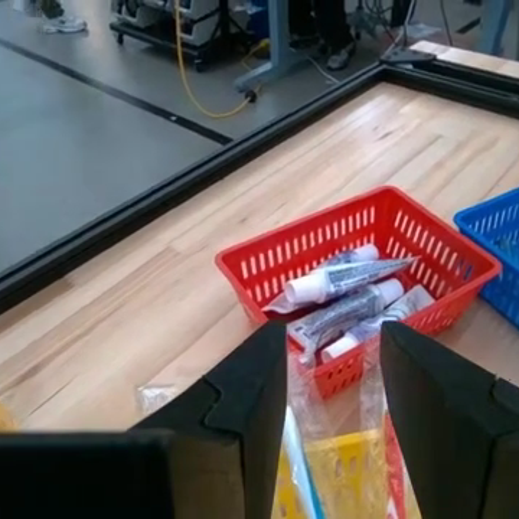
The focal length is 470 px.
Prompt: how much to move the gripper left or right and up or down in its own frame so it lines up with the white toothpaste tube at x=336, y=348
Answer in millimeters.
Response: Right: 15 millimeters, down: 89 millimeters

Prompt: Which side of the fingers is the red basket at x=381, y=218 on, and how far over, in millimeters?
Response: Right: 56 millimeters

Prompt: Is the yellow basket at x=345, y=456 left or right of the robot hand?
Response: Right

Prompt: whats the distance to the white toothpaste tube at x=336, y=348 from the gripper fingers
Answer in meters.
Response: 0.177 meters

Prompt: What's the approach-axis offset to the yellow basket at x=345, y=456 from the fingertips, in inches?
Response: 2.6 inches

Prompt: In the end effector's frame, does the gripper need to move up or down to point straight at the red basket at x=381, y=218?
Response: Down

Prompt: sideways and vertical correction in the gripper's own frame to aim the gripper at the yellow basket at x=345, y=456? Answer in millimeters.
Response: Right: 12 millimeters, down: 93 millimeters

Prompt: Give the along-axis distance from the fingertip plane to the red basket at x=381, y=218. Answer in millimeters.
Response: 254 millimeters

